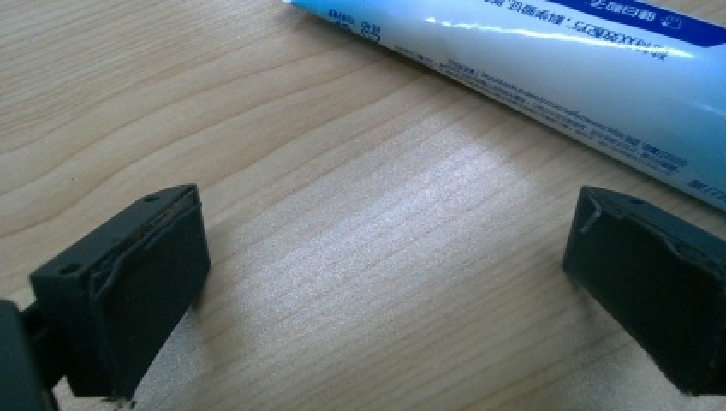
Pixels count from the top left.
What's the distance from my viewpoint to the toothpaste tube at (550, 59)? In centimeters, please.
Approximately 9.5cm
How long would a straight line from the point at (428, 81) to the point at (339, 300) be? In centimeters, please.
Approximately 7.7cm
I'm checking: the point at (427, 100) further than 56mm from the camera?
Yes
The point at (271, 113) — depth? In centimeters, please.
Approximately 11.6cm
